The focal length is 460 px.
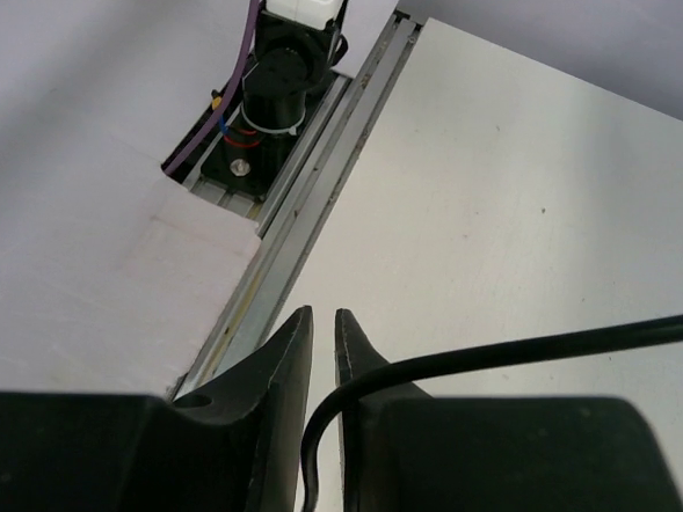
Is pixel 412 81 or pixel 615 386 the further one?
pixel 412 81

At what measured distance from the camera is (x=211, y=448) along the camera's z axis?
0.046 meters

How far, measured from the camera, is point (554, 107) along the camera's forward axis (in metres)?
0.584

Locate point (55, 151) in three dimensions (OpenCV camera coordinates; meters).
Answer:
(-0.273, -0.100, 0.432)

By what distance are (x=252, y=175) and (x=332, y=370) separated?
0.671 feet

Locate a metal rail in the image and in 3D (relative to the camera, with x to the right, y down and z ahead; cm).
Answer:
(320, 182), at (-2.1, -7.5, 47.0)

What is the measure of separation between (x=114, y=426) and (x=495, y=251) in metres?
0.460

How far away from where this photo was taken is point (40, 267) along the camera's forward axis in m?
0.375

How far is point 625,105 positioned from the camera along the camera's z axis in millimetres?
610

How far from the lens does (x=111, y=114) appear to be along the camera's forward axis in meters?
0.465

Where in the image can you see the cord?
(528, 348)

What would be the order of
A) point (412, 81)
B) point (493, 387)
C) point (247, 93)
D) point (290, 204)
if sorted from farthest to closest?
point (412, 81)
point (290, 204)
point (247, 93)
point (493, 387)

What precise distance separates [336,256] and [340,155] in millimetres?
128

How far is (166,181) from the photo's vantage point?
436mm

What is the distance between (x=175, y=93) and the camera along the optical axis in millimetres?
491

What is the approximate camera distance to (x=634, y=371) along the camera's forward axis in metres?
0.419

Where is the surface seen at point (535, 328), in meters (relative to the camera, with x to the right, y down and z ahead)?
(0.182, 0.068, 0.424)

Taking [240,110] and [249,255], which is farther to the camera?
[240,110]

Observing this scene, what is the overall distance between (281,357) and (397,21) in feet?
2.119
